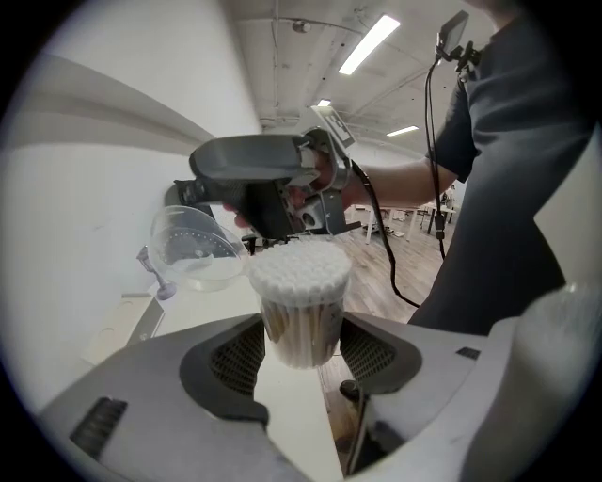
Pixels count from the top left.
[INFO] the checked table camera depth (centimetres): no checked table in this image
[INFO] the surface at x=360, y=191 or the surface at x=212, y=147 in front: surface at x=212, y=147
